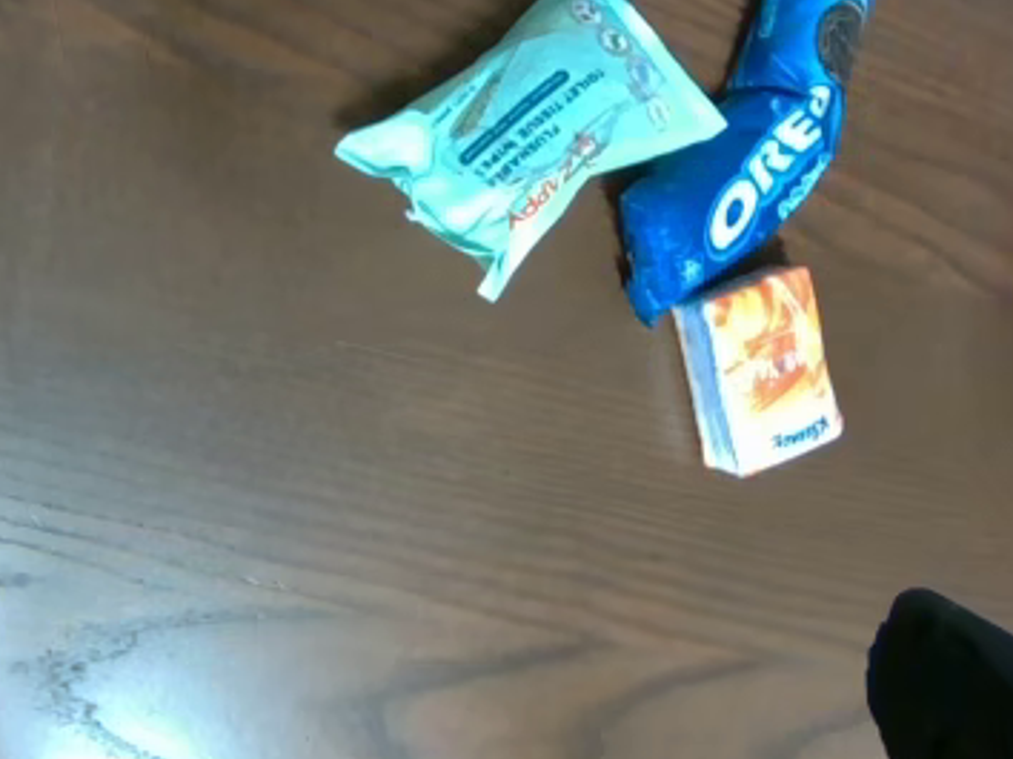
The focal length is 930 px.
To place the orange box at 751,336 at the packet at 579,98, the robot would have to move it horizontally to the left in the image.
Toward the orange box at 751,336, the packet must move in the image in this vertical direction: down.
